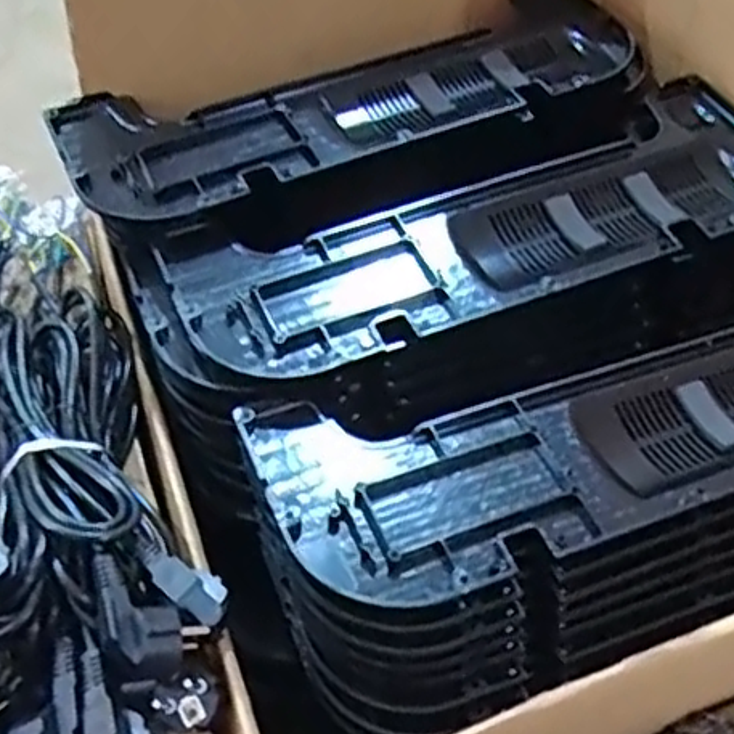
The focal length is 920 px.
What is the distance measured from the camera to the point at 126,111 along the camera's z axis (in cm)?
77.0

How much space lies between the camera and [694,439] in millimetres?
604

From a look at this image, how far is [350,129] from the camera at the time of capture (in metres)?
0.723

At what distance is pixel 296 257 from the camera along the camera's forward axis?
66.1 cm

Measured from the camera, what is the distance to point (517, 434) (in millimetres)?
585

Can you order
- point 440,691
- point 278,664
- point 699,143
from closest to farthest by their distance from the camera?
point 440,691
point 278,664
point 699,143

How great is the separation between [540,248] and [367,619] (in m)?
0.312

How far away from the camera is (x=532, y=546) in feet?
1.762

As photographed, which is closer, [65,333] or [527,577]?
[527,577]

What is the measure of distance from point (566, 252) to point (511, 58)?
0.201 m

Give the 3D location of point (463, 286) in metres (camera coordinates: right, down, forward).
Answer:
(0.067, -0.056, 0.639)

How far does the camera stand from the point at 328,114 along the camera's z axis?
731mm

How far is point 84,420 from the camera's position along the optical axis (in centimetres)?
58.9

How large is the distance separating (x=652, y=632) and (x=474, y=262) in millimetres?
273

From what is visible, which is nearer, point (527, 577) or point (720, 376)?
point (527, 577)

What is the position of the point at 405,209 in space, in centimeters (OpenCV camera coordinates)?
(2.8, -11.6, 68.0)

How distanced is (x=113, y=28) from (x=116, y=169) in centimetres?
13.0

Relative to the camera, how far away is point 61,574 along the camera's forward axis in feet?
1.673

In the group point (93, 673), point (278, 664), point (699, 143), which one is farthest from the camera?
point (699, 143)

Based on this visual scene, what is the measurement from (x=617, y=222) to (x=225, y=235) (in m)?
0.293

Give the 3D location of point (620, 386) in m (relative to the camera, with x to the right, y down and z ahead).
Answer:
(0.170, 0.013, 0.621)

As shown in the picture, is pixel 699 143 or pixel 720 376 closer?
pixel 720 376

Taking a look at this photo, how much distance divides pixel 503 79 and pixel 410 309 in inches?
9.92
